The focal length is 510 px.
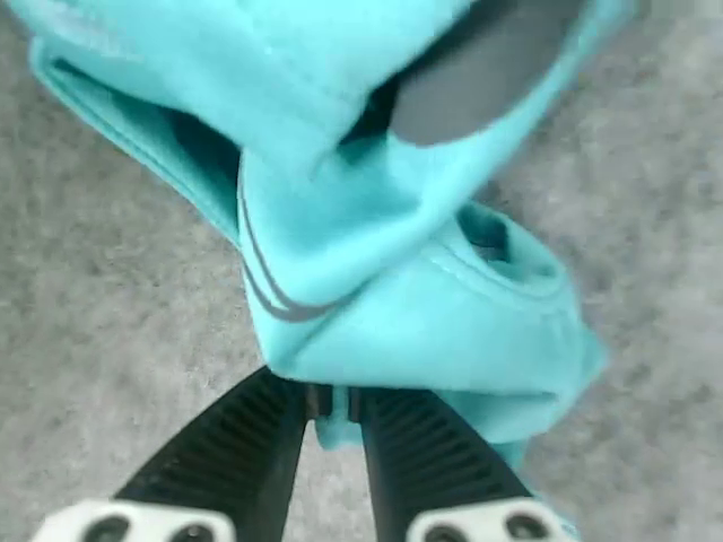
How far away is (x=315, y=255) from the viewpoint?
0.088 meters

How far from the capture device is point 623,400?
0.170m

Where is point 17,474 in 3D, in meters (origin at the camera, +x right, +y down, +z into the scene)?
(-0.117, 0.067, 0.168)

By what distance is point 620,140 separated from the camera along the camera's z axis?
14.0 centimetres

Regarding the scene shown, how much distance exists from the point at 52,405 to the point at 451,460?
0.133 metres

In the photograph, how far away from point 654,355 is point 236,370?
0.437 feet

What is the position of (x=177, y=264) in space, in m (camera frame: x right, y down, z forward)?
(-0.056, -0.002, 0.146)

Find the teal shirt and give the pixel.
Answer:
(372,259)

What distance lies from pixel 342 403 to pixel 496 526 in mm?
54

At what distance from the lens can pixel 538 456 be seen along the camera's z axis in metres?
0.176

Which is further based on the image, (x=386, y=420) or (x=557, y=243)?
(x=557, y=243)

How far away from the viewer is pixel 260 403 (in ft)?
0.344

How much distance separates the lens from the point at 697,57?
0.438 ft

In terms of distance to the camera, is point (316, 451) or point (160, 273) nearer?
point (160, 273)

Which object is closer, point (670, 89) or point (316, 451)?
point (670, 89)

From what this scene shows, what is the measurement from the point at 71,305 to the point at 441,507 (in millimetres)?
123

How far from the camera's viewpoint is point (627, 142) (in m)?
0.140

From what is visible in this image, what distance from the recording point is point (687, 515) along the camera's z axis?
0.621 feet
